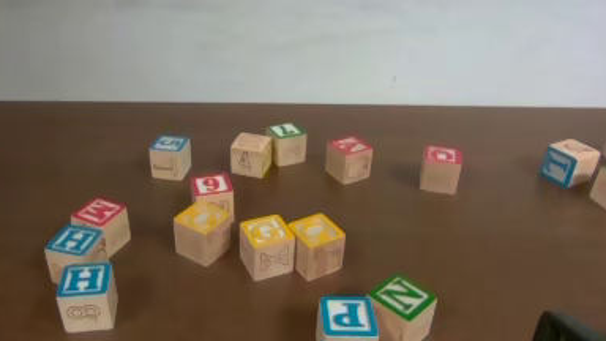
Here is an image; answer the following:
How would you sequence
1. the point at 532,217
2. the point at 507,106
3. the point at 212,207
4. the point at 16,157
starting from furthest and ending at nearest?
the point at 507,106 > the point at 16,157 > the point at 532,217 > the point at 212,207

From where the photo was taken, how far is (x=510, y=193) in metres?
0.476

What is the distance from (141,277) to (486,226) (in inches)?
10.72

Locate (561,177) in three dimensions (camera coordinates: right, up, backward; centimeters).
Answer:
(23.0, -0.7, -48.9)

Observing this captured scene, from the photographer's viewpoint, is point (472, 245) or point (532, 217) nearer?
point (472, 245)

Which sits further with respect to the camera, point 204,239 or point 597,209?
point 597,209

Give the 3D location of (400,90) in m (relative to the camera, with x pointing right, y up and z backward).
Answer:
(0.113, 0.095, -0.628)

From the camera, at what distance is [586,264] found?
0.394 m

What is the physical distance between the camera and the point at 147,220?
0.408 meters

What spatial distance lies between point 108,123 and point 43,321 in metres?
0.299

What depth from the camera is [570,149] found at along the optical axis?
488 millimetres

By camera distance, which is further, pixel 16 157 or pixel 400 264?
pixel 16 157

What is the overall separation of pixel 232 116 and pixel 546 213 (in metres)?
0.332

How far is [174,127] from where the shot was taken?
0.561 m

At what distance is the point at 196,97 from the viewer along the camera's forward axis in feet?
2.025

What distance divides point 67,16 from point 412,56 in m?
0.400

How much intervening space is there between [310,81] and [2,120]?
36.4 centimetres

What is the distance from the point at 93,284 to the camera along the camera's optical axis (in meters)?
0.297

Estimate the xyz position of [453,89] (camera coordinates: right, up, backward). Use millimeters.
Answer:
(176, 96, -630)

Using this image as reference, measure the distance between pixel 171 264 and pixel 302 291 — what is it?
0.097 meters

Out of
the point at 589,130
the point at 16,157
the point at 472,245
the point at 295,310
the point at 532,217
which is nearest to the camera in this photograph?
the point at 295,310

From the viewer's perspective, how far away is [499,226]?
0.429m

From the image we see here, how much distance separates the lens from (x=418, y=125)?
1.936ft
